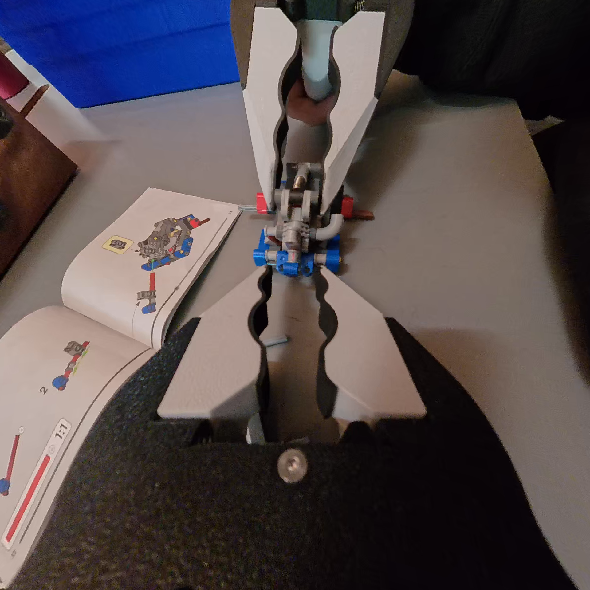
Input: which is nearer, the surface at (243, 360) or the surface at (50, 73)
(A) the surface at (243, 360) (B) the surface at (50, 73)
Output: A
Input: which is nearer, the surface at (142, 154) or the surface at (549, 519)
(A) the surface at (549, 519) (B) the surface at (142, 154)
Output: A
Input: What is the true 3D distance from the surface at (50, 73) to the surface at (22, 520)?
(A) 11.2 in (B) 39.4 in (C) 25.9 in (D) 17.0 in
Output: D
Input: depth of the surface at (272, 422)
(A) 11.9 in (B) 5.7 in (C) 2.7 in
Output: B
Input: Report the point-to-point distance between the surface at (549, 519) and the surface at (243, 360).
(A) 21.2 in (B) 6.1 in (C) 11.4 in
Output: B
